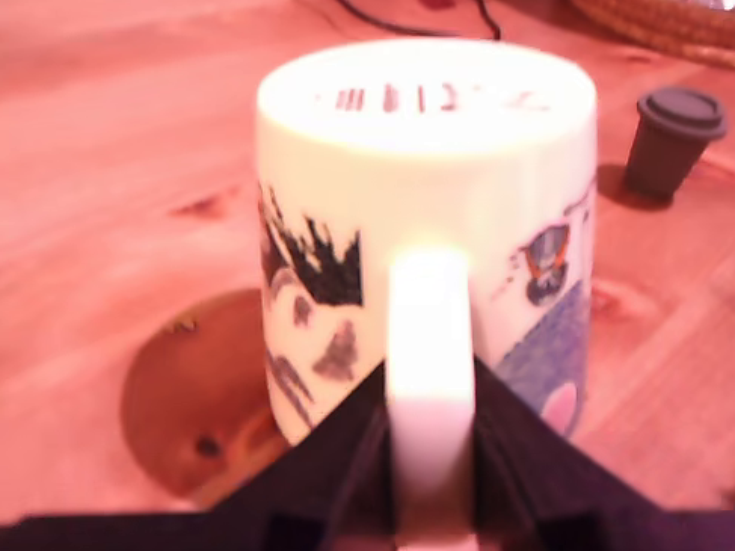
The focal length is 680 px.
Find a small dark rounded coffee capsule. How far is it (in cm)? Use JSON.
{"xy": [682, 121], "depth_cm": 27.0}
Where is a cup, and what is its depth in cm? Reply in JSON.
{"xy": [411, 153], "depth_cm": 10.9}
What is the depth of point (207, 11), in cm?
36.1
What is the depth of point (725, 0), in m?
0.43
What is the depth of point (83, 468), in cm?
15.0
